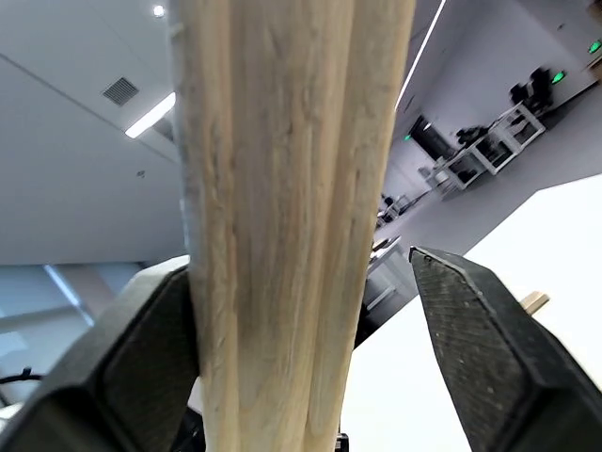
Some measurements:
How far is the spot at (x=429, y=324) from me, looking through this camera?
8.9 centimetres
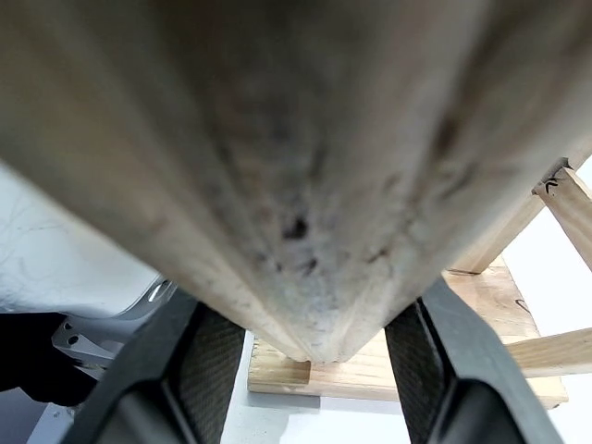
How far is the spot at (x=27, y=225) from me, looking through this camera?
11.0 centimetres
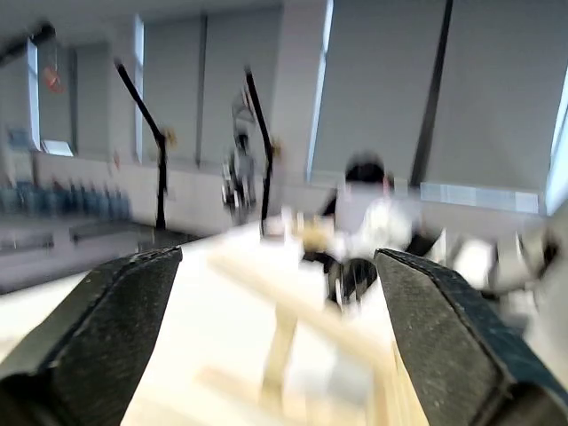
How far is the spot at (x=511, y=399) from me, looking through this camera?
4.6 centimetres
